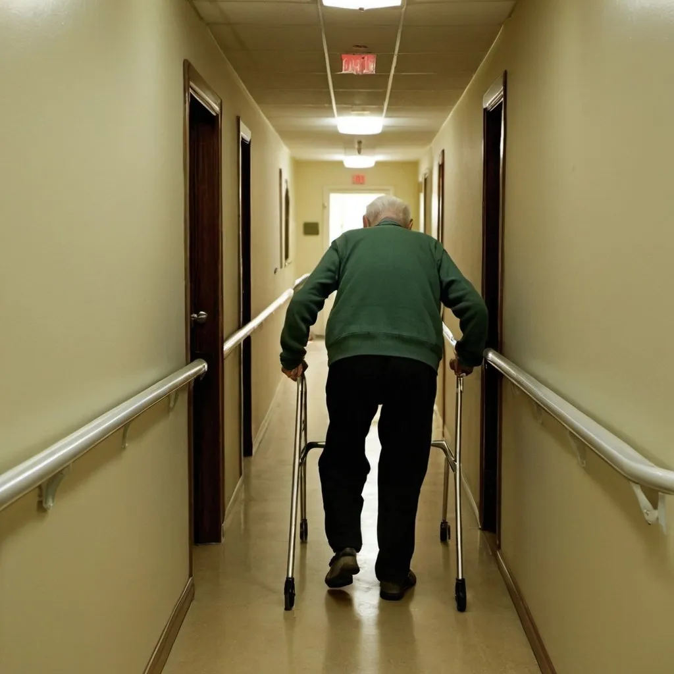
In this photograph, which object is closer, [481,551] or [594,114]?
[594,114]

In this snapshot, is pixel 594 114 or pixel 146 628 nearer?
pixel 594 114

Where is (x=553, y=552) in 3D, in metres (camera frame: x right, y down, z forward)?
(0.66, 0.66, 2.54)

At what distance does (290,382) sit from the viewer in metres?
8.70

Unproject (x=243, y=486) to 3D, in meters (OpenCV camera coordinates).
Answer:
(-0.54, 0.86, 4.79)

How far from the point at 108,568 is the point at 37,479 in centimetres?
72

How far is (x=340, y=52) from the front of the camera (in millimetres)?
4152

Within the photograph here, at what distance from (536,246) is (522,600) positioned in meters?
1.28

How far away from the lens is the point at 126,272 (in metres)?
2.27

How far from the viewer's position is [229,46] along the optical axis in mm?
4000

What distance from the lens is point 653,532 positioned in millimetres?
1642

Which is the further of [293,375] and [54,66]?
[293,375]

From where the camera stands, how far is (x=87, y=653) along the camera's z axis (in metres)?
1.92

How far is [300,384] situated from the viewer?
3.56 m

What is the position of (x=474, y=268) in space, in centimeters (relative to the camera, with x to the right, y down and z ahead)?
(73, -37, 442)

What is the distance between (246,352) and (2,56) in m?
3.88

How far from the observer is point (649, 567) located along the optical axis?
166cm

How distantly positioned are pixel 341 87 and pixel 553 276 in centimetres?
297

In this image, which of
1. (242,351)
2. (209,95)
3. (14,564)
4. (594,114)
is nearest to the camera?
(14,564)

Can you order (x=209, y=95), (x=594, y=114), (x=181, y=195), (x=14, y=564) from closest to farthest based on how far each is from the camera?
1. (x=14, y=564)
2. (x=594, y=114)
3. (x=181, y=195)
4. (x=209, y=95)

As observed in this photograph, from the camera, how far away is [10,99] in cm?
148

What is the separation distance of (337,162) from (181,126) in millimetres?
8231

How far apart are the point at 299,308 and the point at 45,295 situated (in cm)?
155
